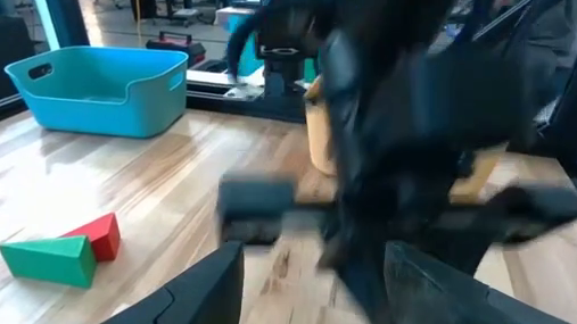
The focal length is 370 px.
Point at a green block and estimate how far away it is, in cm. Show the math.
Location: (56, 260)
Endpoints: (9, 267), (95, 260)
Size in pixels = √((95 - 9)² + (267 - 260)²) = 86 px
Actual size ≈ 6.1 cm
Distance from the camera = focal length · actual size / size in pixels = 370 · 6.1 / 86 = 26.2 cm
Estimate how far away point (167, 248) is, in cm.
30.2
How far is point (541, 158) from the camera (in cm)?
44.6
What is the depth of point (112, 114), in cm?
44.8
